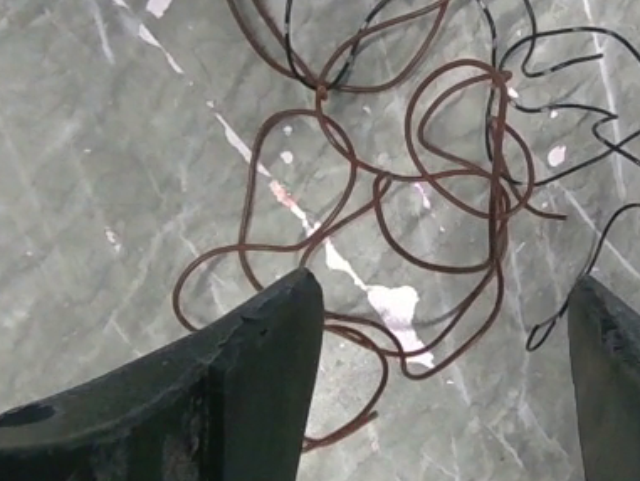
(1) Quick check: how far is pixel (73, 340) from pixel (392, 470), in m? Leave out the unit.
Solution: 0.117
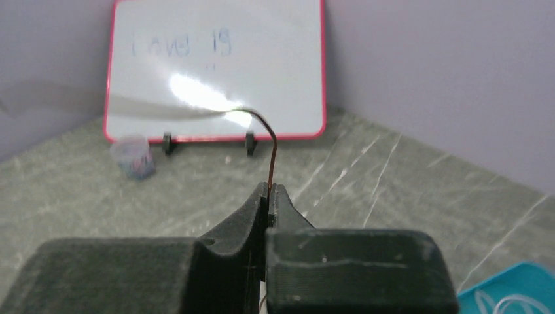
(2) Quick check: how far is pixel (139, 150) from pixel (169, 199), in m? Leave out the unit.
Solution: 0.097
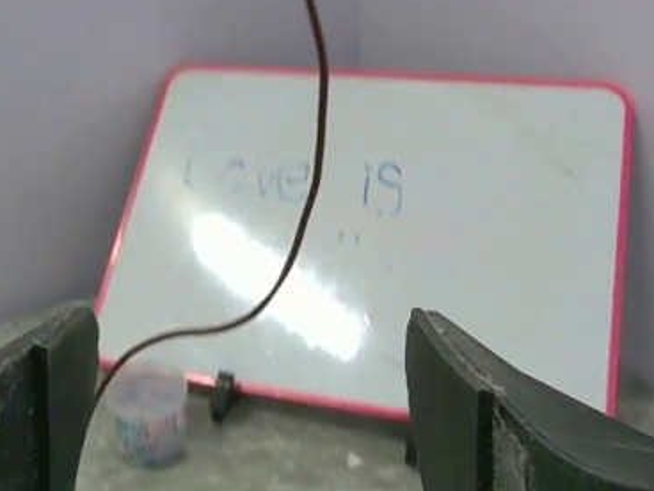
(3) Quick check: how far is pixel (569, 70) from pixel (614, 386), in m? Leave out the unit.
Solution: 0.277
